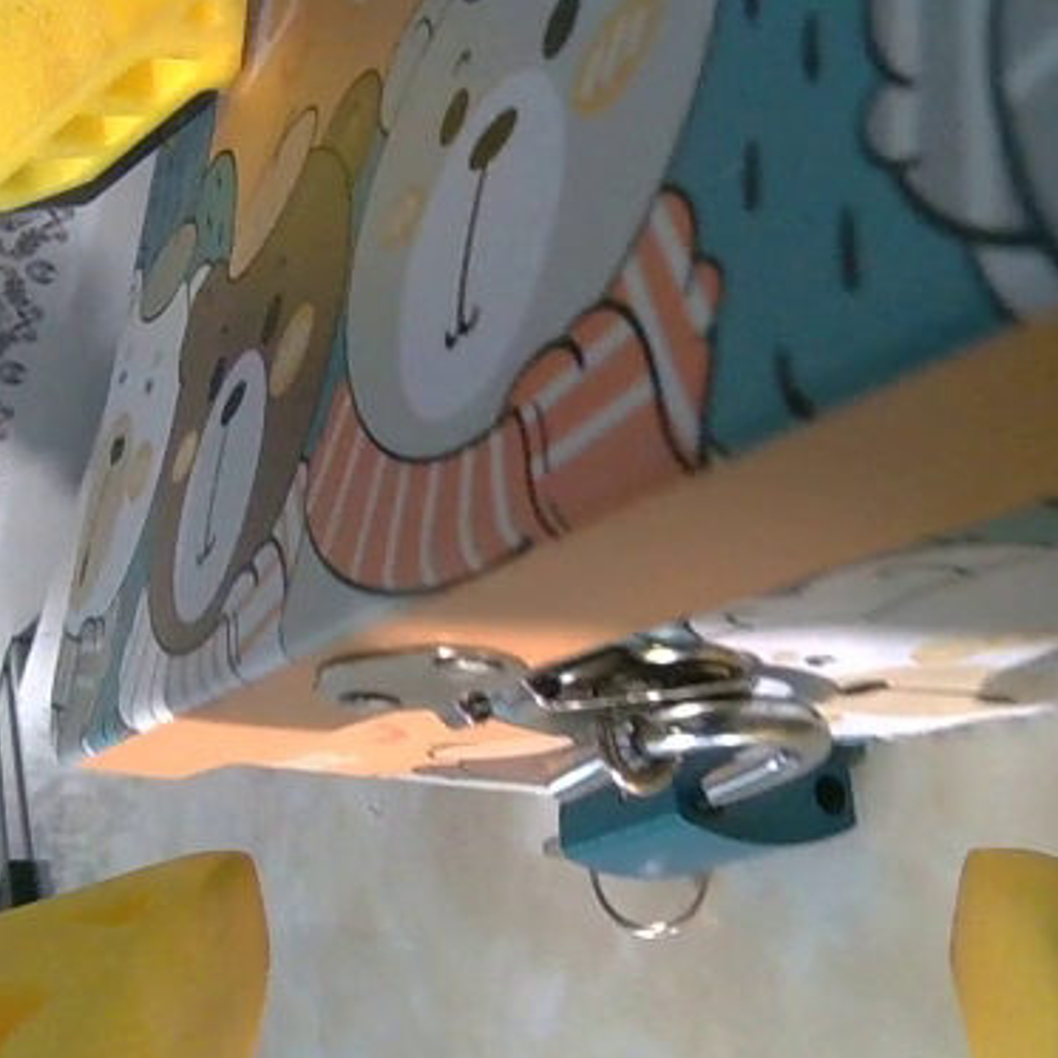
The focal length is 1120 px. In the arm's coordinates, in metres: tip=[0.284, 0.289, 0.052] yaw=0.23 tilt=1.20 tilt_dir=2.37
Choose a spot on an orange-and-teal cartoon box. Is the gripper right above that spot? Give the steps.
Orange-and-teal cartoon box: at (713, 197)
Spot straight below the gripper: (931, 926)
Offset right in the image ≈ 0.051 m (as if seen from straight overhead; perspective puts the point's pixel left of the landing spot)
Offset up in the image ≈ 0.025 m
Image right, in the arm's axes = (cos(yaw), sin(yaw)) = (cos(0.23), sin(0.23)) = (0.974, 0.228)
Image up, in the arm's axes = (-sin(yaw), cos(yaw)) = (-0.228, 0.974)
Move = offset right * image right + offset up * image up = 0.051 * (0.974, 0.228) + 0.025 * (-0.228, 0.974) = (0.044, 0.036) m
Goal = tip + move = (0.284, 0.289) + (0.044, 0.036) = (0.328, 0.325) m
Distance to move = sqrt(0.044^2 + 0.036^2) = 0.057 m
Lined up (within 0.02 m)? 0.057 >= 0.02, so no
